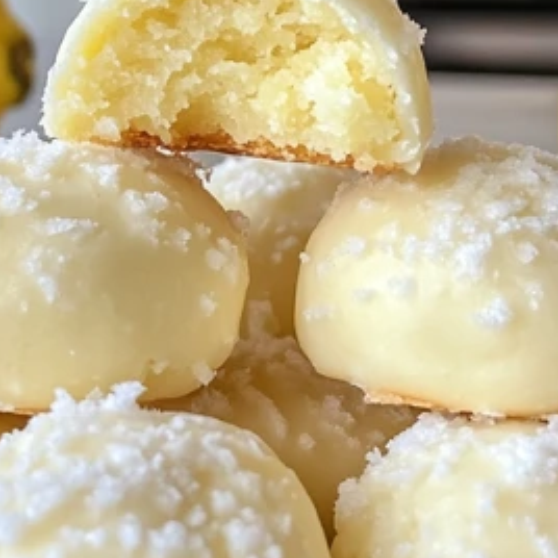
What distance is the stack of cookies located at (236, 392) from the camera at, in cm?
That's 27.5 cm.
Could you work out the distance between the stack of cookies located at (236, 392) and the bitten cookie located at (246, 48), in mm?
Around 41 mm, point to point.
